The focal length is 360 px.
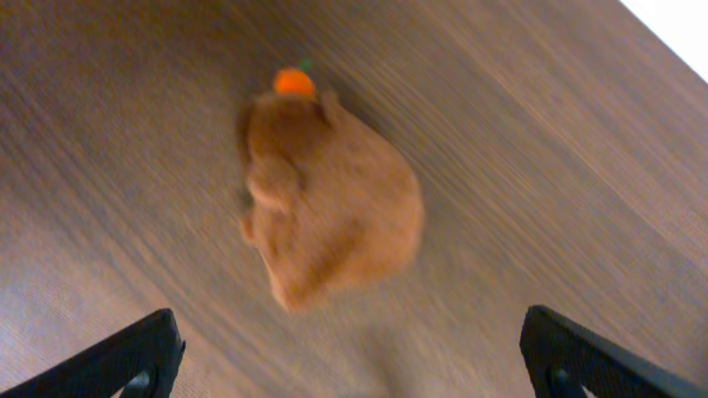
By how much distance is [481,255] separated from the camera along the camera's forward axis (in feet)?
0.827

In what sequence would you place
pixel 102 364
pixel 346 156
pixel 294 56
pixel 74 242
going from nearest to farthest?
pixel 102 364
pixel 346 156
pixel 74 242
pixel 294 56

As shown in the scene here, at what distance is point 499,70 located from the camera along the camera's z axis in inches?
10.93

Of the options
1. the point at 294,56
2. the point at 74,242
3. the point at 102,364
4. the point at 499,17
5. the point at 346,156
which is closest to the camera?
the point at 102,364

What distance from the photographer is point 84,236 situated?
209 millimetres

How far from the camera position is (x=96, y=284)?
0.207 metres

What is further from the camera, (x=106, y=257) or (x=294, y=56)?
(x=294, y=56)

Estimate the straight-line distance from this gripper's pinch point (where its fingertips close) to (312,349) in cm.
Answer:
14.3

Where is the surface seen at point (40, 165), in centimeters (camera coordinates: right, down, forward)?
(-18.7, -2.0, 21.1)

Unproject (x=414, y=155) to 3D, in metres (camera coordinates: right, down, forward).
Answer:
(0.041, -0.031, 0.254)

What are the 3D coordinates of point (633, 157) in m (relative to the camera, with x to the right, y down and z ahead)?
(0.226, -0.034, 0.289)

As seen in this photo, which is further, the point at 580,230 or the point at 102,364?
the point at 580,230

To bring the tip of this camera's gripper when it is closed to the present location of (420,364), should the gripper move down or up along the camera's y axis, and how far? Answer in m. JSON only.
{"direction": "down", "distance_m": 0.074}

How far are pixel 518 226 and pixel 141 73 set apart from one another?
10.93 inches

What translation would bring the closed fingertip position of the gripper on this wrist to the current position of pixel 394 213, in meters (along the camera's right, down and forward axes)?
(0.020, -0.027, 0.081)

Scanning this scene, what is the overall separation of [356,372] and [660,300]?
0.241 m

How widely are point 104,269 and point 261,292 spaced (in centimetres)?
9.2

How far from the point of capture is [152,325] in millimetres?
82

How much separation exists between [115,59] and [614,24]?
389 mm

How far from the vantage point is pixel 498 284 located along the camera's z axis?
251mm

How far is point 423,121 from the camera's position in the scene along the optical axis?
0.260 meters

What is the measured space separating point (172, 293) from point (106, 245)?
0.156 feet

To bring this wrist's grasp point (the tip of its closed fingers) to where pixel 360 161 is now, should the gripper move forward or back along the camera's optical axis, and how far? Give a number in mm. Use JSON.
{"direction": "forward", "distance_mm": 83}

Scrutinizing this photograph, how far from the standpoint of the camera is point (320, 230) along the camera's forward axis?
0.521 ft

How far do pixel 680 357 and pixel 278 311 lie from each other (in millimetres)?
302

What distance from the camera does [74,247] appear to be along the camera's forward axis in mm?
207

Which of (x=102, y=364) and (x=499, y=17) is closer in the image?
(x=102, y=364)
